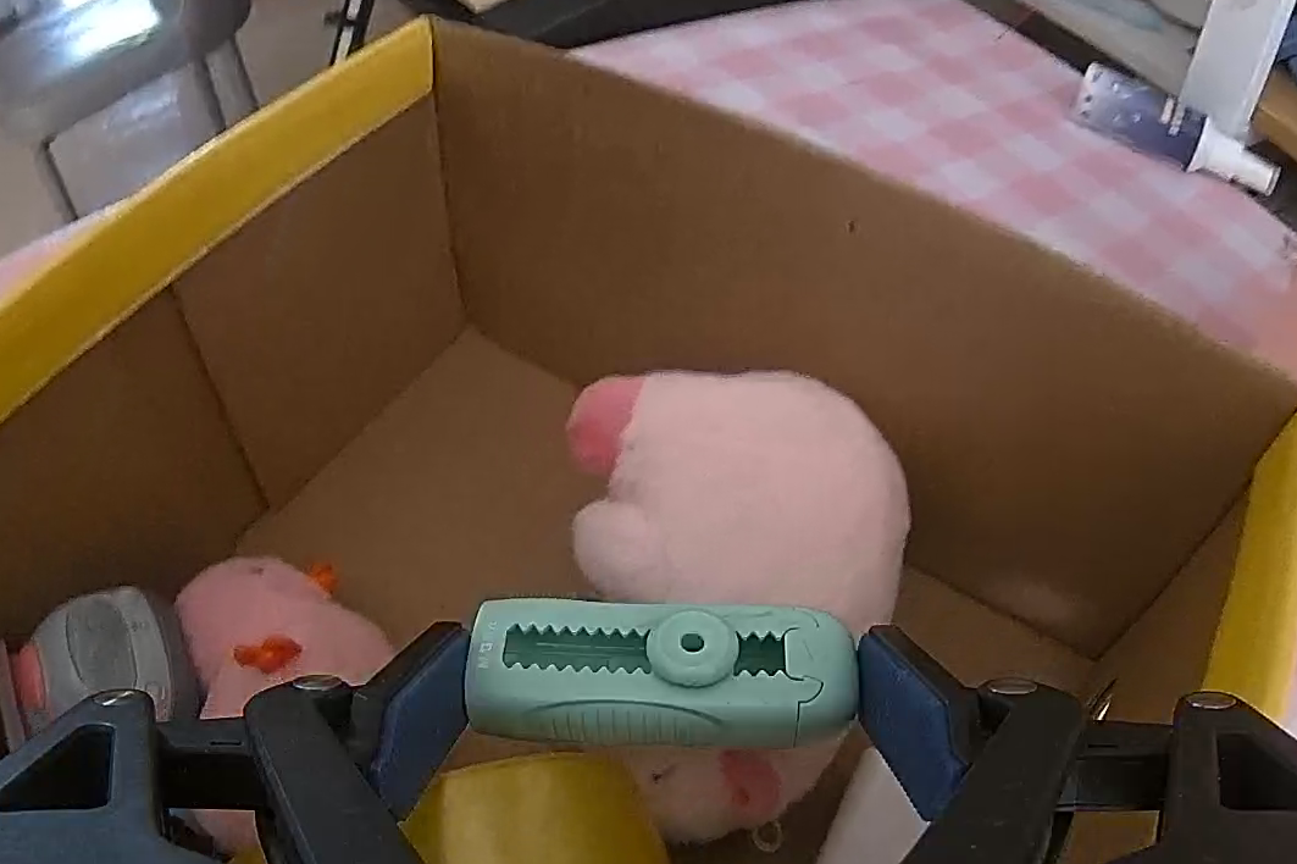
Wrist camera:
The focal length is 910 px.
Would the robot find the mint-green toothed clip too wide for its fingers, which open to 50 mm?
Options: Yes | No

No

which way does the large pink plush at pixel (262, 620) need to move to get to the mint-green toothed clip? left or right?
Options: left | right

right

